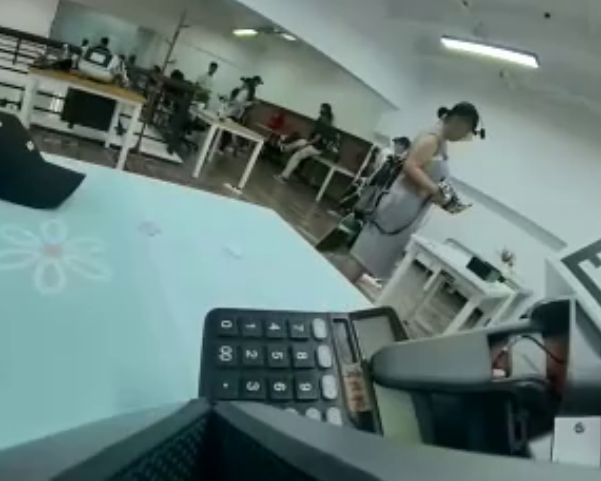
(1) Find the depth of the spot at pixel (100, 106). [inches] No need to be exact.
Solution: about 121 inches
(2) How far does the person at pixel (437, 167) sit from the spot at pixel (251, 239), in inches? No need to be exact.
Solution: about 69 inches
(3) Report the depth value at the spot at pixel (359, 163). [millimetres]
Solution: about 5811 millimetres
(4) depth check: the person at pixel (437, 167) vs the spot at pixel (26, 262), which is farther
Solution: the person at pixel (437, 167)
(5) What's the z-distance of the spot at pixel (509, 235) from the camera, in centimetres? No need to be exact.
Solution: about 432 centimetres
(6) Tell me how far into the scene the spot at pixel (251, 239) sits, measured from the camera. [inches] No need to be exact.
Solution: about 26 inches
